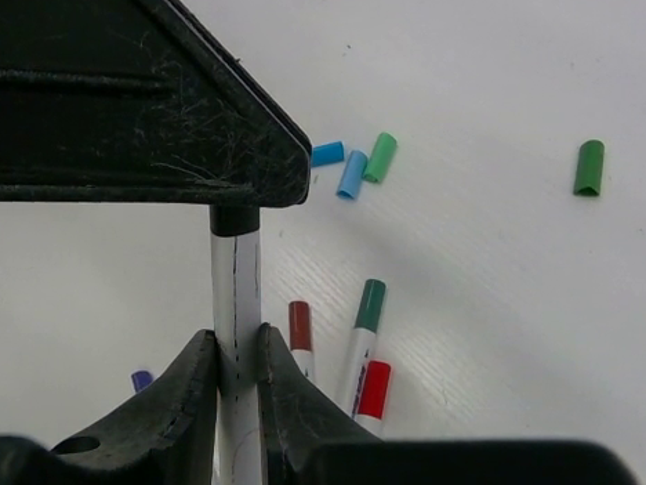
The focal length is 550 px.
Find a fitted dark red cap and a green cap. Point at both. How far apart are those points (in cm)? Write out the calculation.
Fitted dark red cap: pixel (300, 311), depth ≈ 32.7 cm
Green cap: pixel (373, 290), depth ≈ 31.5 cm
Offset across the image ≈ 4.3 cm
Depth offset = 32.7 − 31.5 = 1.2 cm
Distance = √(offset across the image² + depth offset²) = √(4.3² + 1.2²) = 4.5 cm
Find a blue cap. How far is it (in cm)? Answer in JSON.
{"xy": [352, 177], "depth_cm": 34.5}
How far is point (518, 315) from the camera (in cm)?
28.9
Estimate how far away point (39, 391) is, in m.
0.378
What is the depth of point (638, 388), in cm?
25.9
